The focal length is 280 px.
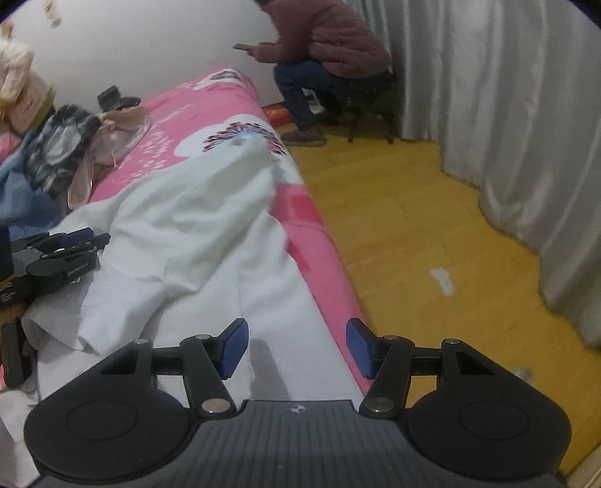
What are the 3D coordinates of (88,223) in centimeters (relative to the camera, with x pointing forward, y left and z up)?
(28.6, 27.3, 4.5)

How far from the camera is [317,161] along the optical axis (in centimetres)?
121.7

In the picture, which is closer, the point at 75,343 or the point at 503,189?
the point at 75,343

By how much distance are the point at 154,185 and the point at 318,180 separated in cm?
91.5

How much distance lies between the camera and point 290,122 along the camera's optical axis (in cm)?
151.8

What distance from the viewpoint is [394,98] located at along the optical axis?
47.63 inches

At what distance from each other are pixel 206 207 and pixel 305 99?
3.909 ft

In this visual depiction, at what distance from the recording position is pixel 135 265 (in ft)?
0.740

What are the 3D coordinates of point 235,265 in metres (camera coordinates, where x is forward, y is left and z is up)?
(0.205, 0.047, -0.005)

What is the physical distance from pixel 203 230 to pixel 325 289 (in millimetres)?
108

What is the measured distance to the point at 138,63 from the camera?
113.8cm

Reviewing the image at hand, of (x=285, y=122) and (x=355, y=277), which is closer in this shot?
(x=355, y=277)

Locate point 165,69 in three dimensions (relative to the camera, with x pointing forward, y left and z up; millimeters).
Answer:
(1239, 791, 1118)

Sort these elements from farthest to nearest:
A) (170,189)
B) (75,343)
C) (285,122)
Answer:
(285,122) → (170,189) → (75,343)

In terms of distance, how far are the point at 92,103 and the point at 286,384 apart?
6.317ft

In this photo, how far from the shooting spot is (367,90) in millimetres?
1029

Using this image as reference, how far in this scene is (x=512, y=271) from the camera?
69.6 centimetres

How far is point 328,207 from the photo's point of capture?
100.7cm

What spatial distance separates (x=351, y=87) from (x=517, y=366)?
1157 millimetres

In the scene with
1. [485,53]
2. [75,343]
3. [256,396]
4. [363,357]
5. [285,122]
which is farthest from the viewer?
[285,122]

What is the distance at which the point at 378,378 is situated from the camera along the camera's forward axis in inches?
2.69

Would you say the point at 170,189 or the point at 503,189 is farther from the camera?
the point at 503,189

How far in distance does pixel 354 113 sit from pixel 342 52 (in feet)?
1.857
